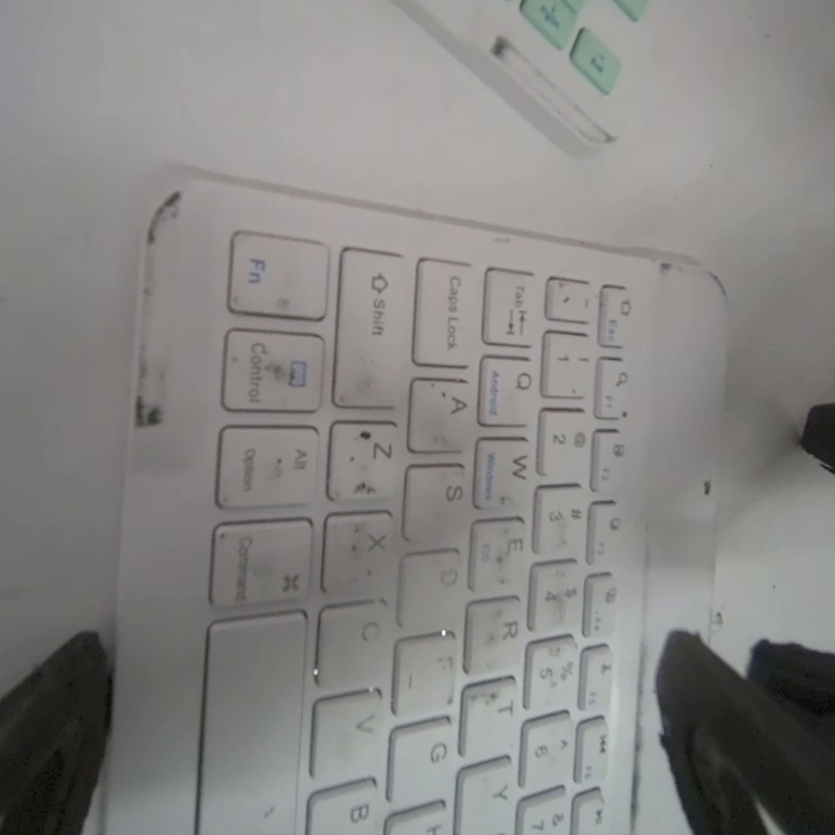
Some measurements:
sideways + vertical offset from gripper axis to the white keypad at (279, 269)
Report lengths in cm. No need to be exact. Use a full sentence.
Lining the jaws up with the white keypad at (279, 269) requires a translation of 2 cm left and 5 cm up.
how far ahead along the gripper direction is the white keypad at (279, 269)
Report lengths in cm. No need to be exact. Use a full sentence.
The forward offset of the white keypad at (279, 269) from the gripper's fingertips along the gripper's axis is 4 cm.
